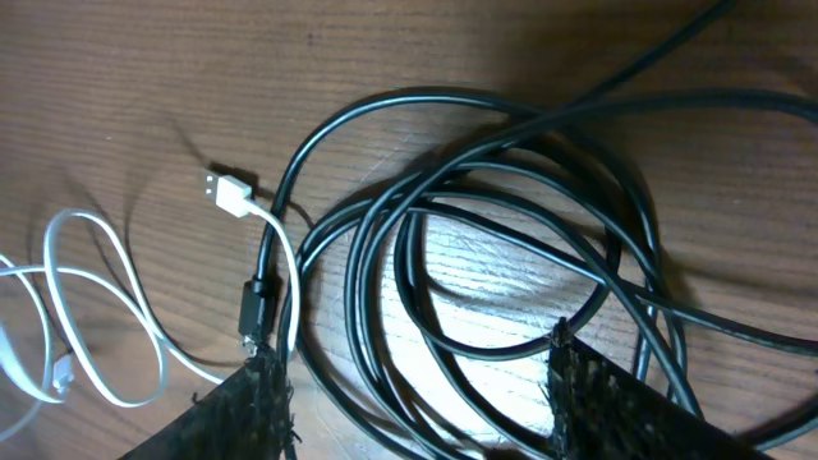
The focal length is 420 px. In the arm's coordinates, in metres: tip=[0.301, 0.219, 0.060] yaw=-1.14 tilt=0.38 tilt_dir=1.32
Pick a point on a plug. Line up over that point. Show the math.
Plug: pixel (228, 191)
Spot straight below the gripper: (460, 285)
Error right in the picture ≈ -0.100 m
Error up in the picture ≈ 0.034 m
Picture right, in the arm's axes = (cos(yaw), sin(yaw)) = (cos(-1.14), sin(-1.14)) = (0.418, -0.909)
Picture up, in the arm's axes = (-sin(yaw), cos(yaw)) = (0.909, 0.418)
Move = error right × picture right + error up × picture up = -0.100 × (0.418, -0.909) + 0.034 × (0.909, 0.418) = (-0.011, 0.105) m
Goal = tip + move = (0.301, 0.219) + (-0.011, 0.105) = (0.290, 0.324) m
Length of the move = √((-0.011)² + 0.105²) = 0.106 m
Lined up to begin with (within 0.02 m)? 0.106 ≥ 0.02, so no
